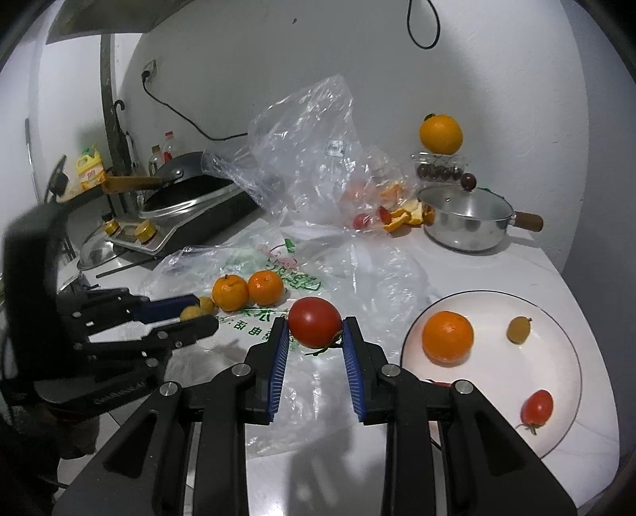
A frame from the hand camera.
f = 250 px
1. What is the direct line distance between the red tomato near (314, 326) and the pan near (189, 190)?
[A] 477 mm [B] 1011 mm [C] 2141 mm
A
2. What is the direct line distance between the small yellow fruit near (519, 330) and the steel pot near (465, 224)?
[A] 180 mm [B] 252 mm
A
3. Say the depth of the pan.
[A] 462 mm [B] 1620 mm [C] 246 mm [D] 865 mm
A
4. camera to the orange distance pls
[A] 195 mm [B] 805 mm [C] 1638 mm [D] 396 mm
D
